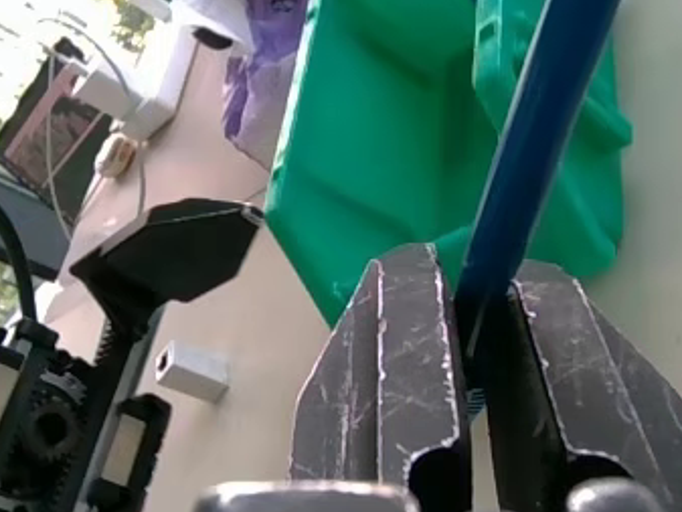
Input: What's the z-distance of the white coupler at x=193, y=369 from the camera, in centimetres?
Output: 48.2 cm.
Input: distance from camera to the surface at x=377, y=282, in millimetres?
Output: 84 mm.
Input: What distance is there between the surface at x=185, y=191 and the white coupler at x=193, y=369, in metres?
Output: 0.217 m.
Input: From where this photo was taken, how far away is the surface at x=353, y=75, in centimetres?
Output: 35.5 cm.
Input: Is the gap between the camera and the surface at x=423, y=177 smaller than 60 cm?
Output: Yes.
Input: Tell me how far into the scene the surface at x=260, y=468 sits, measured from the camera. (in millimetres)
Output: 414 mm.
